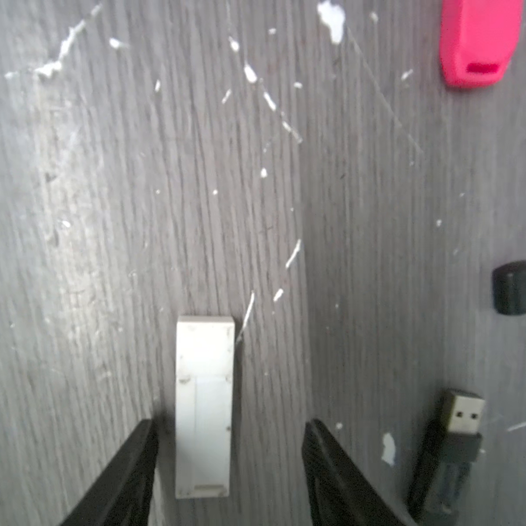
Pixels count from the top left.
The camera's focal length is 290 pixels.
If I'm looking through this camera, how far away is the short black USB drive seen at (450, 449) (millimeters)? roughly 102 millimeters
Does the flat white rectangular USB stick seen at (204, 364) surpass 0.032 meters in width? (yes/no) no
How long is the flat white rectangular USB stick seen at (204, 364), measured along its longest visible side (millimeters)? roughly 56 millimeters
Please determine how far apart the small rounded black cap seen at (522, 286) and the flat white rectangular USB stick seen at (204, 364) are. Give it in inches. roughly 4.2 inches
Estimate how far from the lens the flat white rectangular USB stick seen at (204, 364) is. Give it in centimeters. roughly 8.9 centimeters
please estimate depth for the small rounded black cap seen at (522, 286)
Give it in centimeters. roughly 9.6 centimeters
